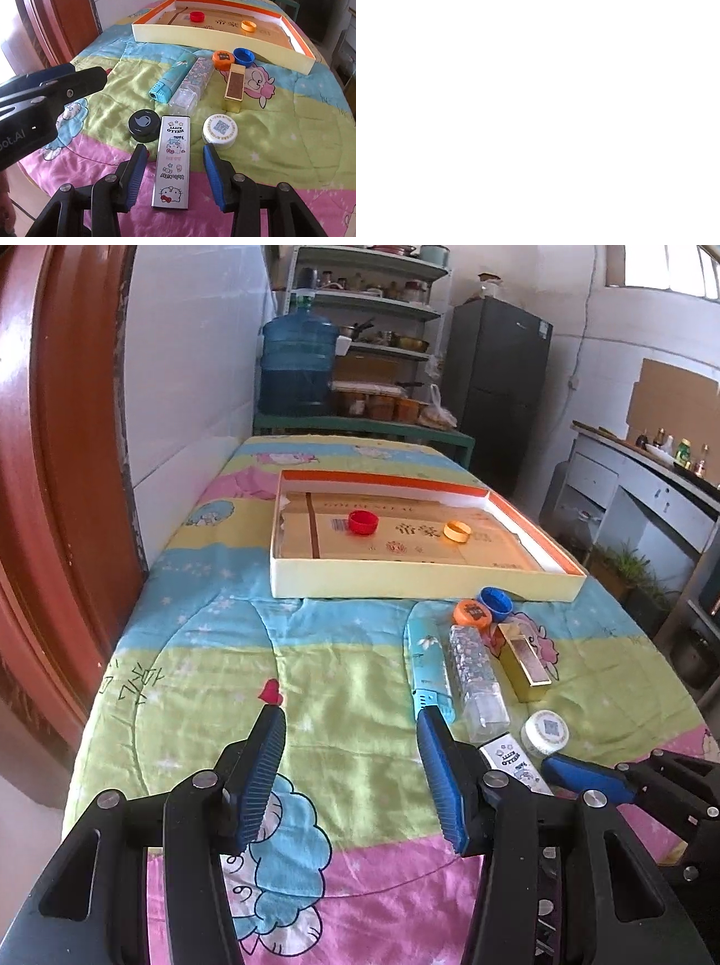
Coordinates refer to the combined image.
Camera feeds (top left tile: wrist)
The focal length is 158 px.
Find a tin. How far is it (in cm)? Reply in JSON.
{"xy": [173, 161], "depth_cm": 11.2}
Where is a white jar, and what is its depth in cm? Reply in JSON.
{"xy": [220, 131], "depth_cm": 12.4}
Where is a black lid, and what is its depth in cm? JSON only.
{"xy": [144, 125], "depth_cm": 13.3}
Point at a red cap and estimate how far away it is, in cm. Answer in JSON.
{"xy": [197, 16], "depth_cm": 27.2}
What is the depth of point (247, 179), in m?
0.07
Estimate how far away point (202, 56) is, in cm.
20.8
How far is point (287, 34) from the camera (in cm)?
26.7
